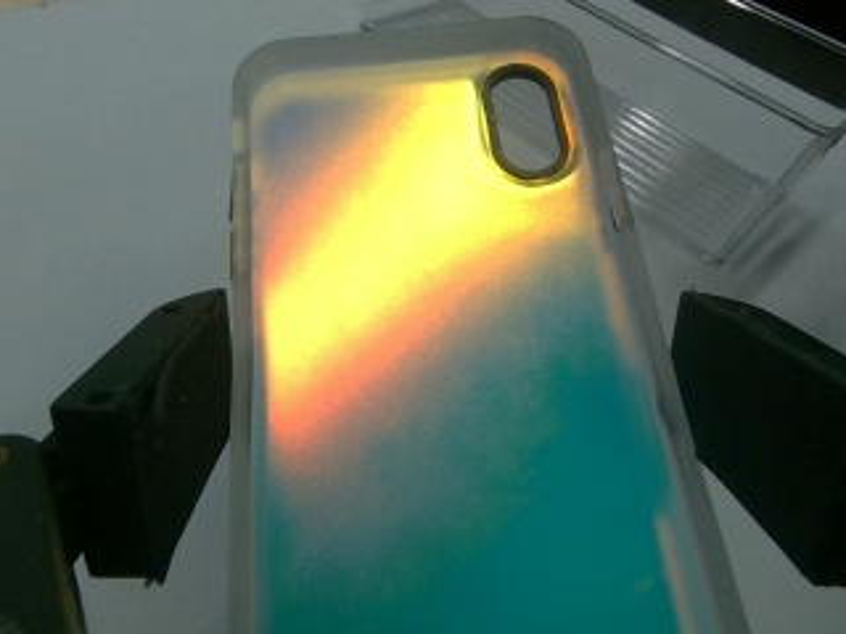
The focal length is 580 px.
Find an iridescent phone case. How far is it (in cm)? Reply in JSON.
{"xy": [471, 495], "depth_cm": 8.1}
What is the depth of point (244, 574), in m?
0.080
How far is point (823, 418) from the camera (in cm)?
7.2
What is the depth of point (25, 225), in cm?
21.5
